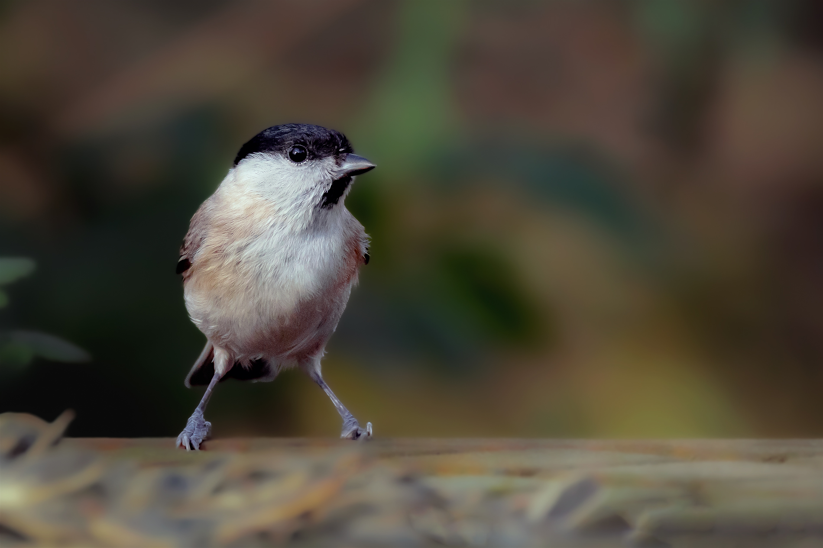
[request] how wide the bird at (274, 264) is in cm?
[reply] roughly 4.0 cm
